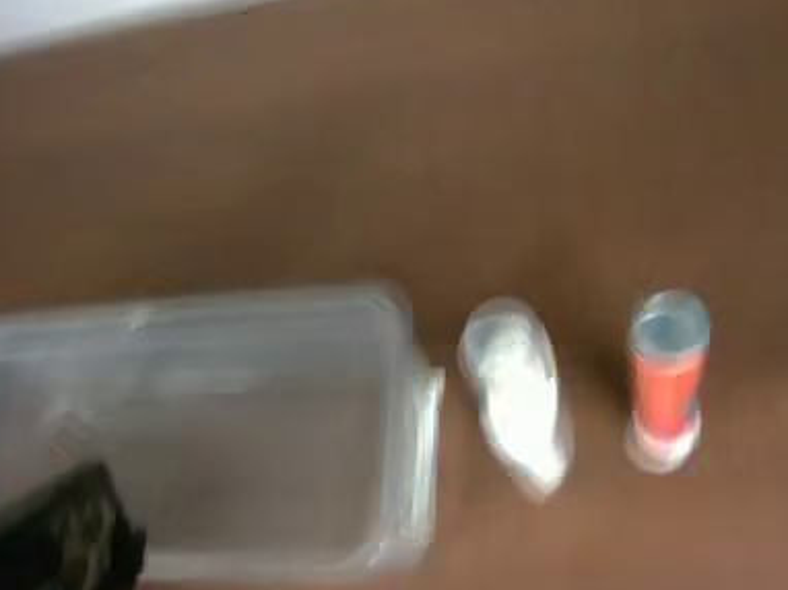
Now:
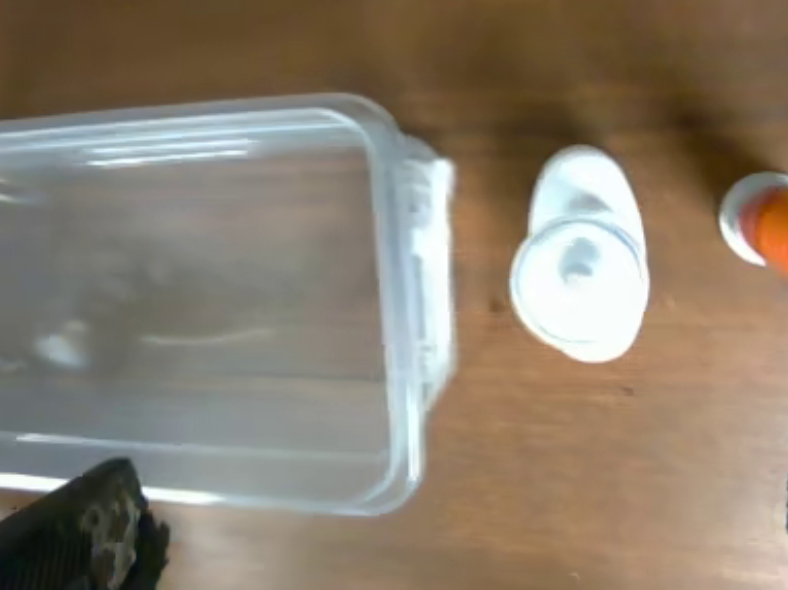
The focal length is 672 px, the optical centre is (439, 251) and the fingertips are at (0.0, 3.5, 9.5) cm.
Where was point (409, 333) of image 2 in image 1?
[403, 453]
